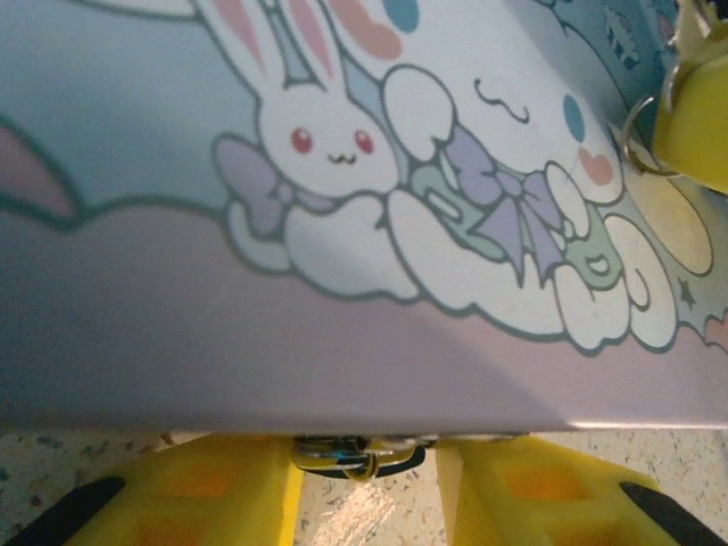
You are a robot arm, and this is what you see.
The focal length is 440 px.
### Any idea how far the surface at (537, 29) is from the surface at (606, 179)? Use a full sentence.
The segment joining the surface at (537, 29) and the surface at (606, 179) has a length of 0.026 m.

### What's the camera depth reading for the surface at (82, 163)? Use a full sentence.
The range from the camera to the surface at (82, 163) is 0.029 m.

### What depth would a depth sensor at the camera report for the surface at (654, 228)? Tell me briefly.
The surface at (654, 228) is at a depth of 0.075 m.

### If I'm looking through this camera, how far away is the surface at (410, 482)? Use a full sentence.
The surface at (410, 482) lies at roughly 0.122 m from the camera.

